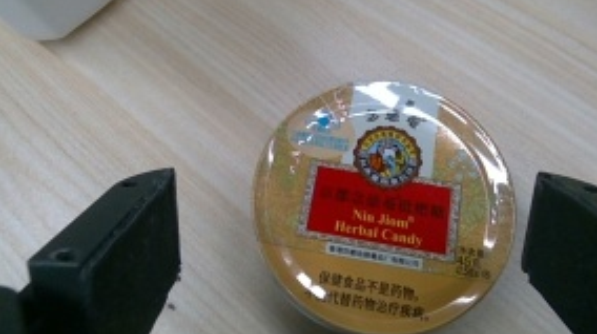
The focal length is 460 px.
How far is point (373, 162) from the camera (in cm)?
12.4
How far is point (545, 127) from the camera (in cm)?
15.3
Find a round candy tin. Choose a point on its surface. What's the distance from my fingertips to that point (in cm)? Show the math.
Where the fingertips would meet: at (342, 186), depth: about 11.2 cm
Round candy tin: at (385, 196), depth: about 12.1 cm
Ahead = object depth - fingertip depth = 12.1 - 11.2 = 0.9 cm
Right of the fingertips: about 1.2 cm
Down from the fingertips: about 0.3 cm
Distance = sqrt(ahead^2 + right^2 + down^2) = sqrt(0.9^2 + 1.2^2 + 0.3^2) = 1.5 cm
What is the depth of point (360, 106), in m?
0.129
